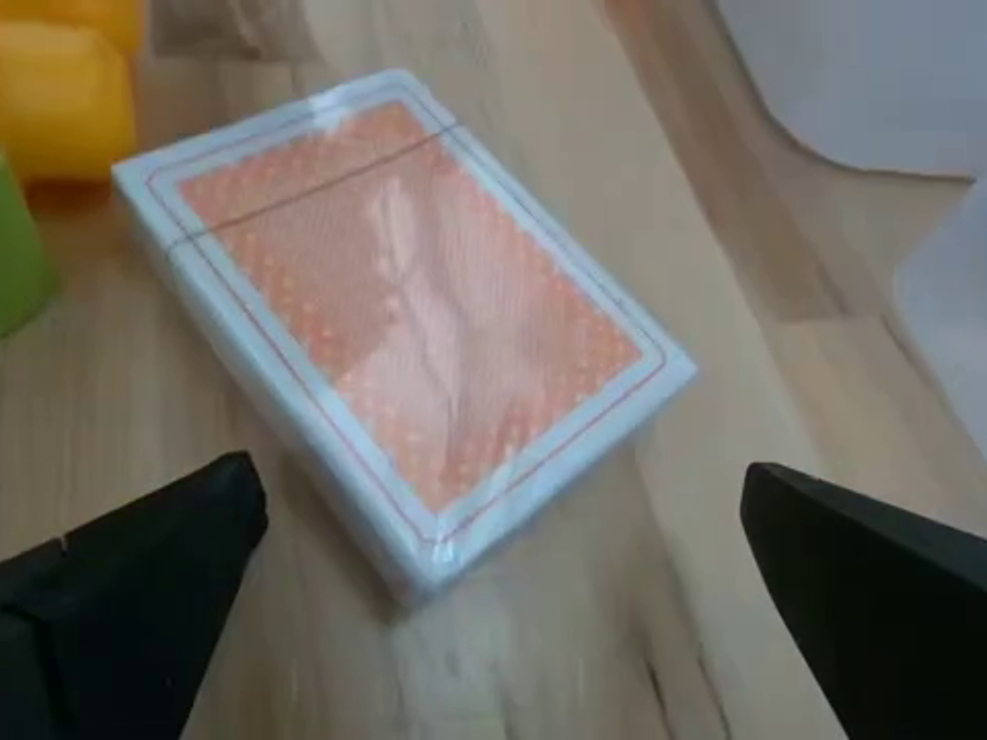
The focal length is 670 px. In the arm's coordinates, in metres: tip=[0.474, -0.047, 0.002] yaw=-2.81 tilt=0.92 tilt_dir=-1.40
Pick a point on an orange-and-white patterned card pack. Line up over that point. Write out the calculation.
Orange-and-white patterned card pack: pixel (432, 340)
Spot straight below the gripper: (505, 488)
Offset right in the picture ≈ -0.014 m
Offset up in the picture ≈ 0.022 m
Picture right, in the arm's axes = (cos(yaw), sin(yaw)) = (cos(-2.81), sin(-2.81)) = (-0.946, -0.326)
Picture up, in the arm's axes = (-sin(yaw), cos(yaw)) = (0.326, -0.946)
Move = offset right × picture right + offset up × picture up = -0.014 × (-0.946, -0.326) + 0.022 × (0.326, -0.946) = (0.020, -0.016) m
Target = tip + move = (0.474, -0.047) + (0.020, -0.016) = (0.494, -0.063) m
Distance to move = √(0.020² + (-0.016)²) = 0.026 m
Lined up before moving (within 0.02 m)? 0.026 ≥ 0.02, so no
